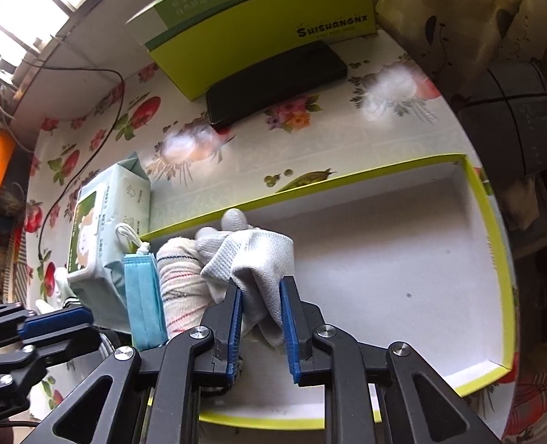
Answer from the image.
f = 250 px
1. Order point column 238, row 139 and point column 404, row 138 by distance to the camera: which is closest?
Point column 404, row 138.
2. Measure how far point column 238, row 139 and point column 243, row 41 are from each other.
0.126 m.
3. From this vantage point, how far off is point column 234, row 22?
0.201 m.
4. Would you say point column 348, row 236 or point column 316, row 111 is farther from the camera?
Point column 316, row 111.
5. So how far away from us is point column 243, row 41 in this picture?
0.228 m.
6. From the viewpoint of this shot, is point column 257, row 114 under 0.3 m away?
Yes.
